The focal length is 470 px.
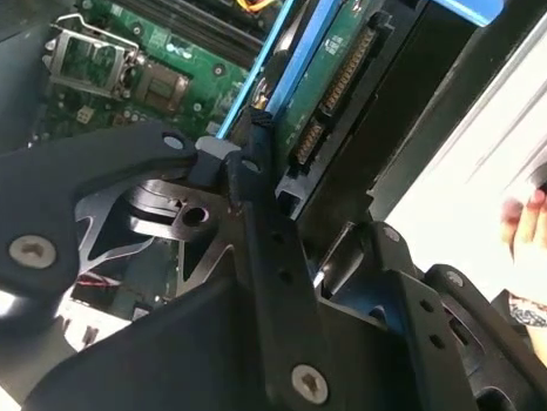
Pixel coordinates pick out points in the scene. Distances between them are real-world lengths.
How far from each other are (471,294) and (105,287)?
0.295 meters

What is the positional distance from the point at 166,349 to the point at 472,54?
9.05 inches

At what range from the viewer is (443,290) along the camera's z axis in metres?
0.115

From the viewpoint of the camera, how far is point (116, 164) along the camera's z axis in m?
0.093

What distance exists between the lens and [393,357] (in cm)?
8.6

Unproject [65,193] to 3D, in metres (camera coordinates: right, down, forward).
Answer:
(-0.036, -0.002, 0.080)

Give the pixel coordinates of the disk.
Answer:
(340,79)

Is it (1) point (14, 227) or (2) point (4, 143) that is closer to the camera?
(1) point (14, 227)

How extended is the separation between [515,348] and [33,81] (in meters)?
0.388

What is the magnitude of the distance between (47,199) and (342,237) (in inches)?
3.01

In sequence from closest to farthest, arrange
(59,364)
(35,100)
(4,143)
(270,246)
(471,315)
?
1. (59,364)
2. (270,246)
3. (471,315)
4. (4,143)
5. (35,100)

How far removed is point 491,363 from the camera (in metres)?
0.100

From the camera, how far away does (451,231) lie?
1.691 feet

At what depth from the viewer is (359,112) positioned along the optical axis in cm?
11.3

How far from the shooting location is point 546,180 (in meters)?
0.464

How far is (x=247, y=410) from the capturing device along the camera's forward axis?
66 mm

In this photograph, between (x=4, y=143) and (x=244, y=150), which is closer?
(x=244, y=150)

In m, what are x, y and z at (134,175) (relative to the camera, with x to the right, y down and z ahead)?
(-0.028, -0.006, 0.095)
